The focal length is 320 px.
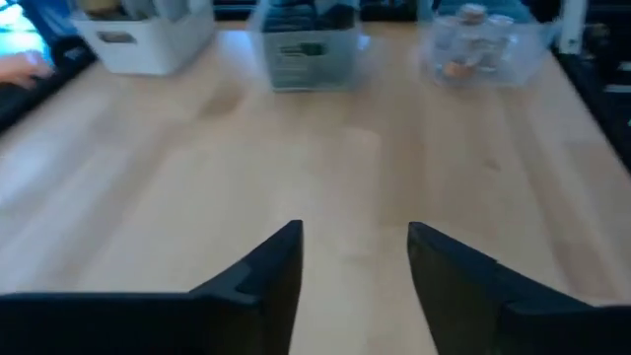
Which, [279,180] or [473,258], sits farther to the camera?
[279,180]

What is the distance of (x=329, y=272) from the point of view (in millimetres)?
252

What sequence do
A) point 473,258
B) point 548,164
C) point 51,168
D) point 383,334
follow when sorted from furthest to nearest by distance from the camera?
point 51,168 → point 548,164 → point 383,334 → point 473,258

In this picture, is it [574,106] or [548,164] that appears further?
[574,106]

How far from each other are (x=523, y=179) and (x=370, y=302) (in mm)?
194

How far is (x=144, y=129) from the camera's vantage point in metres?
0.395

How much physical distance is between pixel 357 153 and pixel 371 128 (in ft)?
0.146

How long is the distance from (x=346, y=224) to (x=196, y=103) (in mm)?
278

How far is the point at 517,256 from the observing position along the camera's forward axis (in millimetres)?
250

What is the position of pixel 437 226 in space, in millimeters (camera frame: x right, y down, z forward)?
(102, 39, 274)

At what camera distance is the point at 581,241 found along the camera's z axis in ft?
0.838

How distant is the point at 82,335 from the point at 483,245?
0.907 feet

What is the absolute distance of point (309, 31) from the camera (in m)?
0.372

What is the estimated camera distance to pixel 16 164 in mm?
364

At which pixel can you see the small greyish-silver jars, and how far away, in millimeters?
(462, 47), 380 millimeters

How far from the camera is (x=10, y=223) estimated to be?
30.5 cm

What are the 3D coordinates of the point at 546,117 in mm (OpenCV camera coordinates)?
(260, -72, 361)

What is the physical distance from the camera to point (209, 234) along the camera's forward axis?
0.928 ft
